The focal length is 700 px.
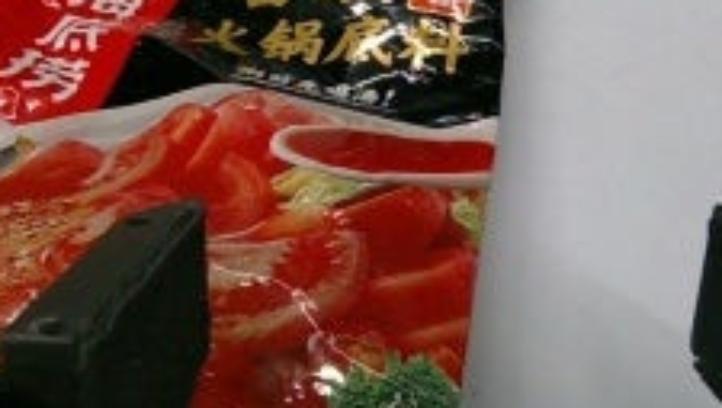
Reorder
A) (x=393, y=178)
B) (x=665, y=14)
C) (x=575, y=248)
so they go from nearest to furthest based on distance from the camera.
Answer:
(x=393, y=178), (x=575, y=248), (x=665, y=14)

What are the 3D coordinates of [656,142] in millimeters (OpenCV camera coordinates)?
(84, -17, 194)

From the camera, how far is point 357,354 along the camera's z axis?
0.379 feet

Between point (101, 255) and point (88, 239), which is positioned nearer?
point (101, 255)

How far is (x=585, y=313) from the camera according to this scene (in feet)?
0.52

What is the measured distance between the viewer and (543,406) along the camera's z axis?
145 millimetres

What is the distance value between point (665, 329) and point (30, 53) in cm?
17.1

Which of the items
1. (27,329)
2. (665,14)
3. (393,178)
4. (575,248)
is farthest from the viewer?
(665,14)

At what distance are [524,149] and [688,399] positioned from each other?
0.08 m

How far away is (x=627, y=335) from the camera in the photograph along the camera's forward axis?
0.15 m

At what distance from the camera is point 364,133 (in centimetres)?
15.8

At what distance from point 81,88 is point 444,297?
0.11 meters

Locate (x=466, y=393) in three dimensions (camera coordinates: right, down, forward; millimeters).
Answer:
(23, 40, 148)

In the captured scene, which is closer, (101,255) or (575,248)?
(101,255)

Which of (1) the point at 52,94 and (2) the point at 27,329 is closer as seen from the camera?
(2) the point at 27,329

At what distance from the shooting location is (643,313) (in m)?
0.16

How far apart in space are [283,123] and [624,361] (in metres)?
0.09

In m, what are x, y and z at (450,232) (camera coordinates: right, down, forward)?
(0.018, 0.006, 0.139)

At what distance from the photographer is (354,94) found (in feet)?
0.58

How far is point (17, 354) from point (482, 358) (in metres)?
0.11

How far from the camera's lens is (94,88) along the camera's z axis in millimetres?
176

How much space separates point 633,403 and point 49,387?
0.398ft

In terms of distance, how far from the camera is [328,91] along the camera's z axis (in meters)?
0.18
